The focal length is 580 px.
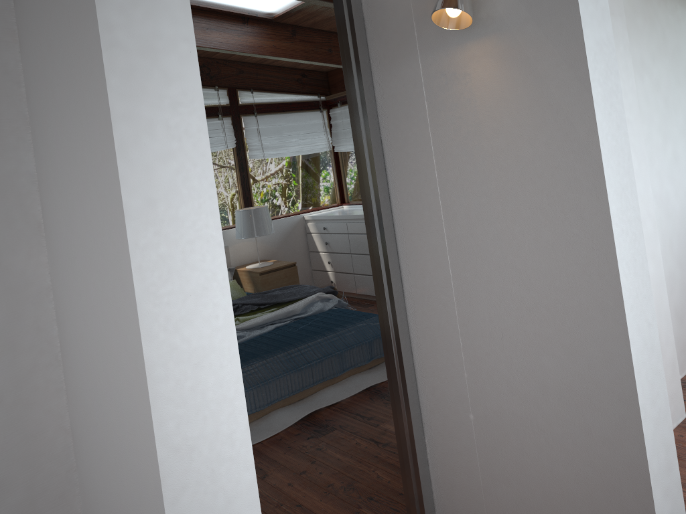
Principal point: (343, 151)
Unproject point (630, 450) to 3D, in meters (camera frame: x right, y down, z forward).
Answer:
(0.72, 0.75, 1.46)

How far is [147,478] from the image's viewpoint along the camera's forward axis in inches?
36.5

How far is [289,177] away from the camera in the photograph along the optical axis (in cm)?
677

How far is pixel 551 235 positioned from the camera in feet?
5.16

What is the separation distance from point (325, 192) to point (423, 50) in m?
5.30

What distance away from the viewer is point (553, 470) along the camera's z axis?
164cm

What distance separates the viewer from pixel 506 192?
1.67 m

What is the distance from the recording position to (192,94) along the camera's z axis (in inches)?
38.4

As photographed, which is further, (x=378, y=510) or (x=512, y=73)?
(x=378, y=510)

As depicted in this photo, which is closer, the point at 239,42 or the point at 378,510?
the point at 378,510

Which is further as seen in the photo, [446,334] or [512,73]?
[446,334]

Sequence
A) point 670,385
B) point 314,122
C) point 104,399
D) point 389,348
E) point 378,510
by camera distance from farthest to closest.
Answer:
point 314,122, point 670,385, point 378,510, point 389,348, point 104,399

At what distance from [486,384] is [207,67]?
5142mm

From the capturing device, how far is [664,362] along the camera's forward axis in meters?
2.70

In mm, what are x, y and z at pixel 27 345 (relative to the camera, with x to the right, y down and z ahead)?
(-682, 420, 1266)

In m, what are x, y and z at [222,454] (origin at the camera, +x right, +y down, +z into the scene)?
(-0.19, 0.49, 0.94)

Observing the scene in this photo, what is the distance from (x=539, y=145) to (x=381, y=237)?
676 mm

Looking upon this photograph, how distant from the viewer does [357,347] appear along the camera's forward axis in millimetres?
3913

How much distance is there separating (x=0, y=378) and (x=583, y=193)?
141 centimetres

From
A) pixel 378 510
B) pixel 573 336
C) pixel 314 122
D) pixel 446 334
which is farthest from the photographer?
pixel 314 122

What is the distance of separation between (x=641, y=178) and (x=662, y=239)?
69 cm

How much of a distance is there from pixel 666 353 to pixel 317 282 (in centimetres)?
429

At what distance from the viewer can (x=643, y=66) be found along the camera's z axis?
130 inches
